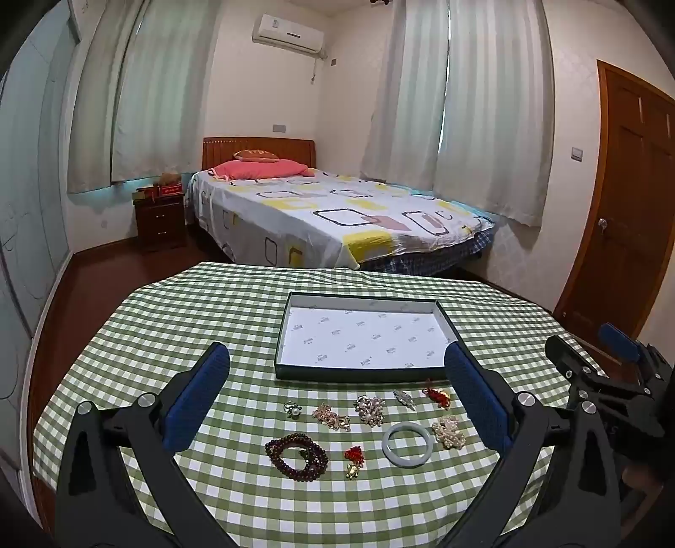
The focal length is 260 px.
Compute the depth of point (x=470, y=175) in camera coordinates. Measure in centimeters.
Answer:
163.2 centimeters from the camera.
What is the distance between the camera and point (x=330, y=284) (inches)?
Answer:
Depth: 25.2 inches.
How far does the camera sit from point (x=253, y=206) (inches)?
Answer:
Its depth is about 45.8 inches.
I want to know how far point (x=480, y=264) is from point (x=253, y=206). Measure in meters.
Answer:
I get 1.653 meters.
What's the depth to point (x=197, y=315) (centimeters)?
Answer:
I'd estimate 47.6 centimeters.
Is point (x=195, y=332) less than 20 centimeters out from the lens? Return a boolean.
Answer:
false
